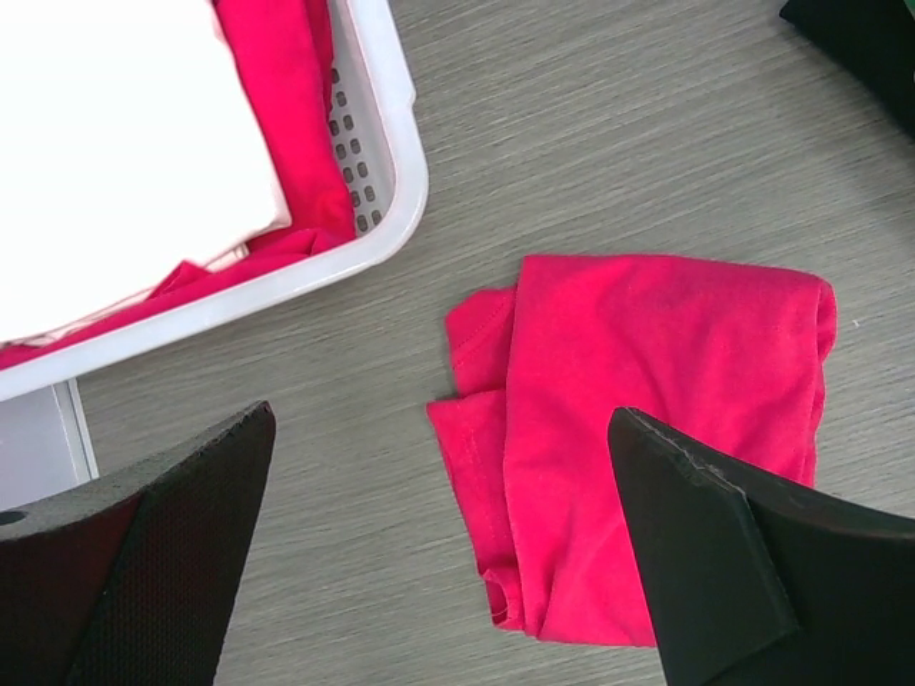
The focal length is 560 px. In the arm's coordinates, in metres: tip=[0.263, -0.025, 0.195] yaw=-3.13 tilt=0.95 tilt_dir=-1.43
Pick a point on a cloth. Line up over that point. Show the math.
Cloth: at (709, 346)
Where the gripper would land: (501, 397)
Offset right in the image: about 0.101 m
Offset up in the image: about 0.025 m
Image right, in the arm's axes = (cos(yaw), sin(yaw)) = (cos(-3.13), sin(-3.13)) = (-1.000, -0.012)
Image up, in the arm's axes = (-sin(yaw), cos(yaw)) = (0.012, -1.000)
Move = offset right * image right + offset up * image up = 0.101 * (-1.000, -0.012) + 0.025 * (0.012, -1.000) = (-0.101, -0.026) m
Goal = tip + move = (0.263, -0.025) + (-0.101, -0.026) = (0.162, -0.051) m
Length of the move = sqrt((-0.101)^2 + (-0.026)^2) = 0.104 m
Lined up to begin with (within 0.02 m)? 0.104 >= 0.02, so no
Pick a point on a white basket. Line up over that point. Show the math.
White basket: at (395, 182)
Where the gripper would land: (501, 397)
Offset right in the image: about -0.036 m
Offset up in the image: about 0.092 m
Image right, in the arm's axes = (cos(yaw), sin(yaw)) = (cos(-3.13), sin(-3.13)) = (-1.000, -0.012)
Image up, in the arm's axes = (-sin(yaw), cos(yaw)) = (0.012, -1.000)
Move = offset right * image right + offset up * image up = -0.036 * (-1.000, -0.012) + 0.092 * (0.012, -1.000) = (0.037, -0.092) m
Goal = tip + move = (0.263, -0.025) + (0.037, -0.092) = (0.300, -0.117) m
Length of the move = sqrt(0.037^2 + (-0.092)^2) = 0.099 m
Lined up to begin with (within 0.02 m)? 0.099 >= 0.02, so no
